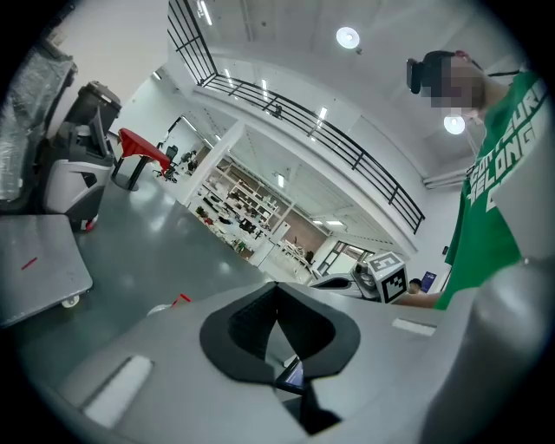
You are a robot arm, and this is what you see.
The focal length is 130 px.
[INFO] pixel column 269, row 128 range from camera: 2.5 m
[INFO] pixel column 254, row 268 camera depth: 2.7 m
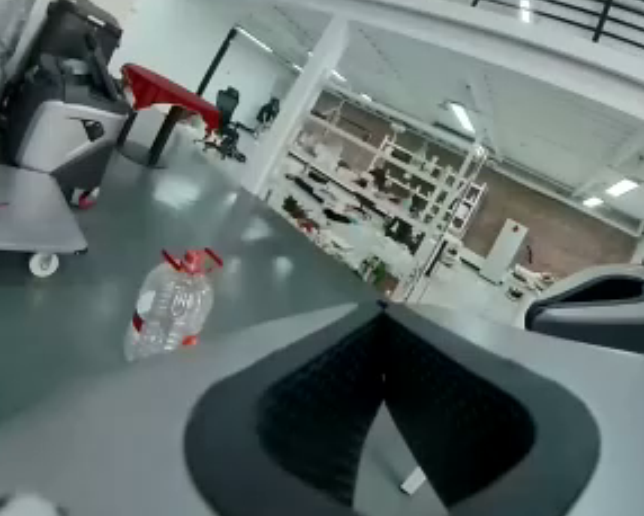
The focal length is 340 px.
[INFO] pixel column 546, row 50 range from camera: 2.1 m
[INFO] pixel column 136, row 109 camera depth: 2.5 m
